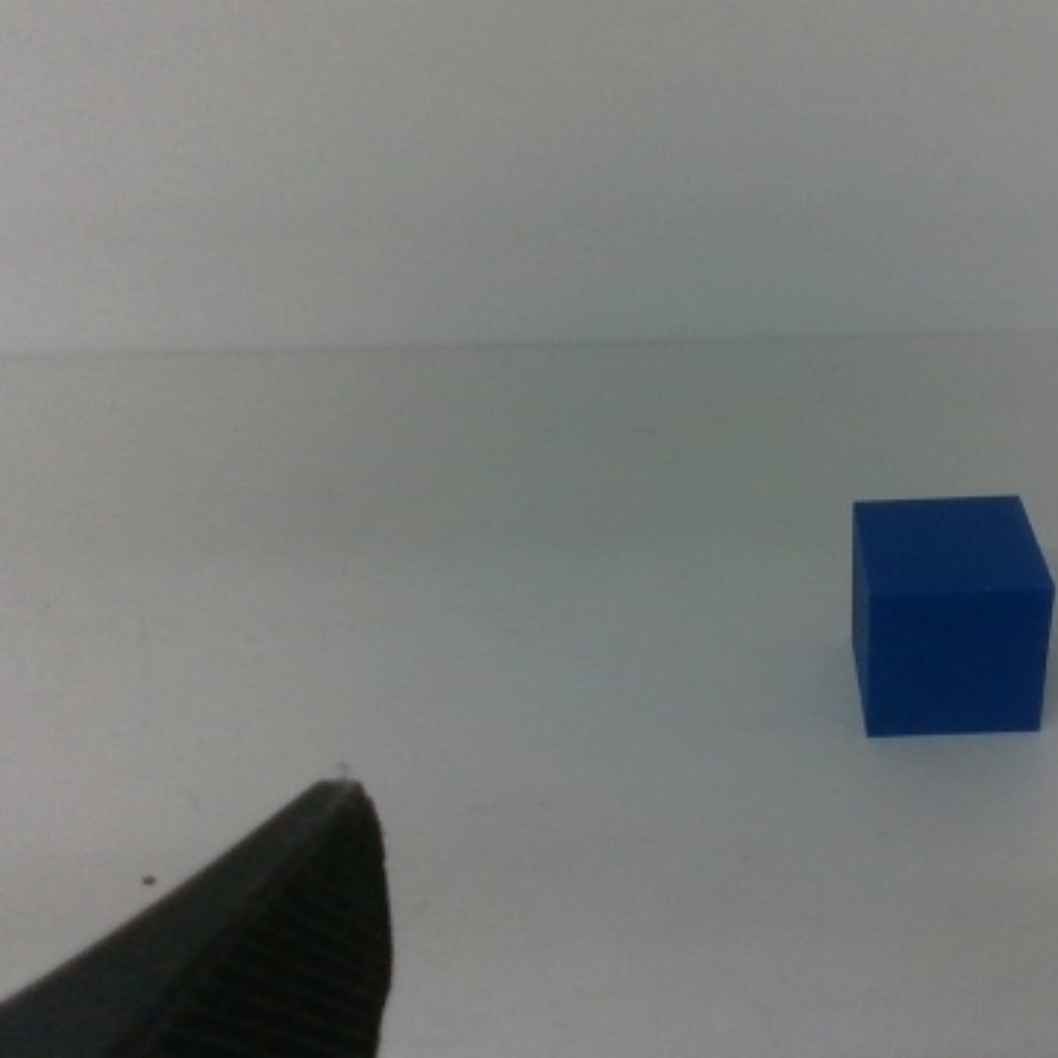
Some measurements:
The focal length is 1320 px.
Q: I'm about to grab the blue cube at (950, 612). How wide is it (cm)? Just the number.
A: 5.4
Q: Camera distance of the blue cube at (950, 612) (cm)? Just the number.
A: 35.9
